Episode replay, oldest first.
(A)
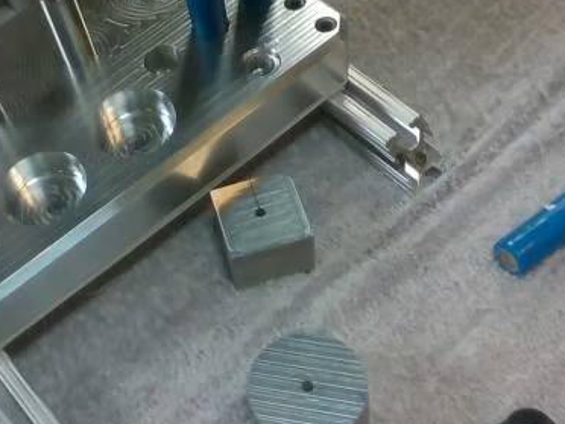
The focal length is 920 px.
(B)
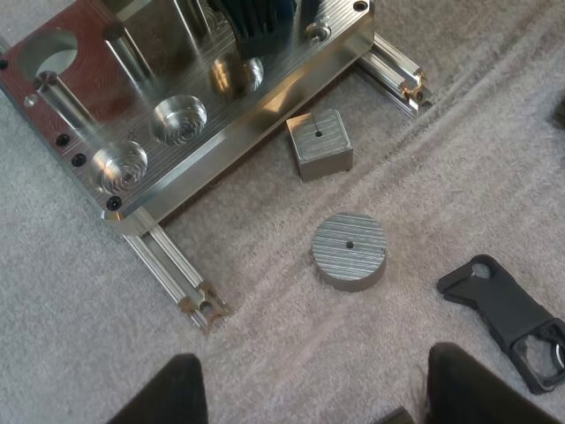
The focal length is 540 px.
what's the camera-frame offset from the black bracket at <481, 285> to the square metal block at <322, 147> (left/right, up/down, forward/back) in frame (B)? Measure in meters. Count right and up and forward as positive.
[-0.101, +0.094, +0.035]
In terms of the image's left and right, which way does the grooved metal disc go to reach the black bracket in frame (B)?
right
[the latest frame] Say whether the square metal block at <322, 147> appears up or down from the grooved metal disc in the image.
up
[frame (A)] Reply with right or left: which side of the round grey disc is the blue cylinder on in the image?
left
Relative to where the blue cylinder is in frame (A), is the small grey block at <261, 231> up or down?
down
